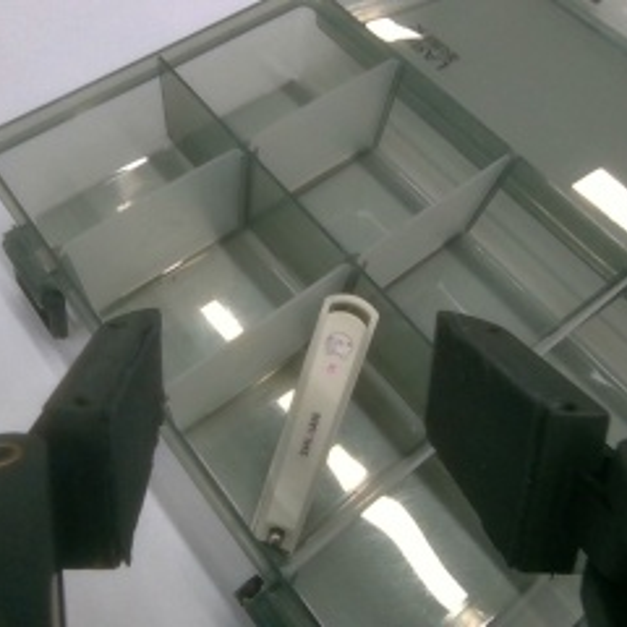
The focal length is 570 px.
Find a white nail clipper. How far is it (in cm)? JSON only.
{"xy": [343, 327], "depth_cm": 14.8}
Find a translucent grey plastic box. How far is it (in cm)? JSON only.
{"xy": [262, 176], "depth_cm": 16.5}
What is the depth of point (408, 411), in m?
0.17
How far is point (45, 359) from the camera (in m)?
0.18
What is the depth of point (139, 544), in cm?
15.8
